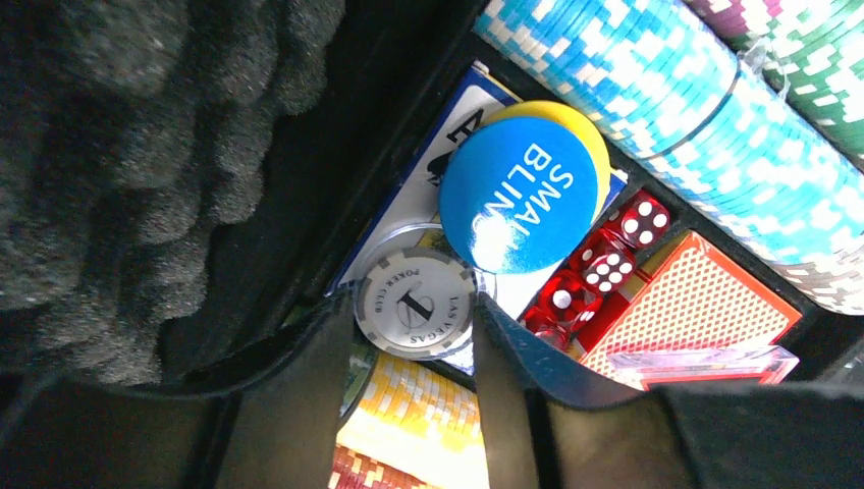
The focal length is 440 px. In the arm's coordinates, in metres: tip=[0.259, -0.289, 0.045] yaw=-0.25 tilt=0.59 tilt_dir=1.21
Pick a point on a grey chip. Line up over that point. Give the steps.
Grey chip: at (416, 302)
Spot straight below the gripper: (412, 298)
Offset right in the image ≈ 0.001 m
Offset up in the image ≈ 0.001 m
Image right, in the arm's axes = (cos(yaw), sin(yaw)) = (cos(-0.25), sin(-0.25)) = (0.969, -0.247)
Image up, in the arm's axes = (-sin(yaw), cos(yaw)) = (0.247, 0.969)
Move = offset right × image right + offset up × image up = 0.001 × (0.969, -0.247) + 0.001 × (0.247, 0.969) = (0.001, 0.001) m
New position = tip + move = (0.259, -0.289) + (0.001, 0.001) = (0.260, -0.288) m
Length of the move = √(0.001² + 0.001²) = 0.001 m
Lined up before the move (within 0.02 m)? 0.001 < 0.02, so yes
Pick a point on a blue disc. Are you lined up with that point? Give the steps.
Blue disc: at (520, 195)
Spot straight below the gripper: (412, 298)
Offset right in the image ≈ 0.032 m
Offset up in the image ≈ 0.037 m
Image right, in the arm's axes = (cos(yaw), sin(yaw)) = (cos(-0.25), sin(-0.25)) = (0.969, -0.247)
Image up, in the arm's axes = (-sin(yaw), cos(yaw)) = (0.247, 0.969)
Move = offset right × image right + offset up × image up = 0.032 × (0.969, -0.247) + 0.037 × (0.247, 0.969) = (0.040, 0.028) m
New position = tip + move = (0.259, -0.289) + (0.040, 0.028) = (0.299, -0.261) m
Length of the move = √(0.040² + 0.028²) = 0.049 m
Lined up (within 0.02 m)? 0.049 ≥ 0.02, so no
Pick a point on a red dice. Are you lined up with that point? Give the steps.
Red dice: at (643, 218)
Spot straight below the gripper: (412, 298)
Offset right in the image ≈ 0.081 m
Offset up in the image ≈ 0.026 m
Image right, in the arm's axes = (cos(yaw), sin(yaw)) = (cos(-0.25), sin(-0.25)) = (0.969, -0.247)
Image up, in the arm's axes = (-sin(yaw), cos(yaw)) = (0.247, 0.969)
Move = offset right × image right + offset up × image up = 0.081 × (0.969, -0.247) + 0.026 × (0.247, 0.969) = (0.085, 0.005) m
New position = tip + move = (0.259, -0.289) + (0.085, 0.005) = (0.344, -0.284) m
Length of the move = √(0.085² + 0.005²) = 0.085 m
Lined up (within 0.02 m)? 0.085 ≥ 0.02, so no
